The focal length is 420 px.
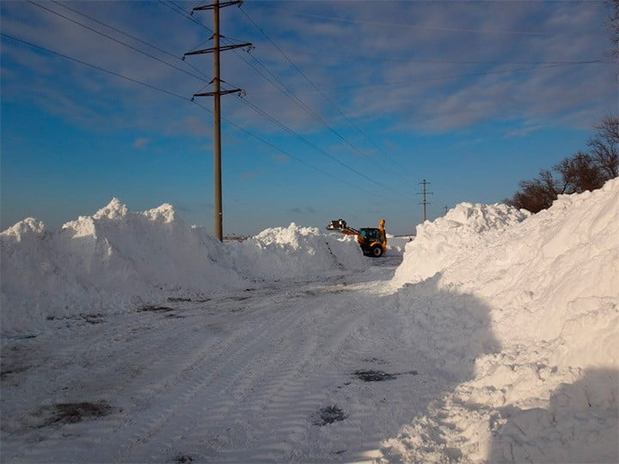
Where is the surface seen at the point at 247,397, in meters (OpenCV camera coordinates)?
(-0.76, 2.02, 5.12)

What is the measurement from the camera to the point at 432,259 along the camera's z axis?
590 inches

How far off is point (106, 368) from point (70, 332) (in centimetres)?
273

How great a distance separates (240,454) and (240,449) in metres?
0.09

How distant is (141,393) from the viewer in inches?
206

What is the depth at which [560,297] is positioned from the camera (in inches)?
221

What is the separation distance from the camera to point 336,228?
35.9 metres

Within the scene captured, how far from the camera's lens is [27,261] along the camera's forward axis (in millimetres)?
10391

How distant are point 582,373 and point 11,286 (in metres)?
11.0

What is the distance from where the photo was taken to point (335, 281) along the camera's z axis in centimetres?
1816

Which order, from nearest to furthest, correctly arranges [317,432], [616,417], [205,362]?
1. [616,417]
2. [317,432]
3. [205,362]

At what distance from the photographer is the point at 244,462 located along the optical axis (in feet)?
12.1

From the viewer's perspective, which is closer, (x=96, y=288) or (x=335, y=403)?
(x=335, y=403)

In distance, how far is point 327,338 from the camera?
799 cm

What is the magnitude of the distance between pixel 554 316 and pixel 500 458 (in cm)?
286

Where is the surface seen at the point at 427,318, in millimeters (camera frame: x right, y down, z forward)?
(2340, 1710, 8305)

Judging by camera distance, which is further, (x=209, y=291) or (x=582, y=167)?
(x=582, y=167)

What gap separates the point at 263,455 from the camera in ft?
12.5

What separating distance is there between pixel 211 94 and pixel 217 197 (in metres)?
5.22

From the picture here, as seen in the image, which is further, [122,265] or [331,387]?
[122,265]

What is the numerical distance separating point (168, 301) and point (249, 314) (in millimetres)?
3457

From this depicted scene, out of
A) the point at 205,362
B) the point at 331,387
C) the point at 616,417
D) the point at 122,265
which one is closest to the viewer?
the point at 616,417

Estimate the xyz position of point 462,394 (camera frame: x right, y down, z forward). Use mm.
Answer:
(1786, 1896, 4883)
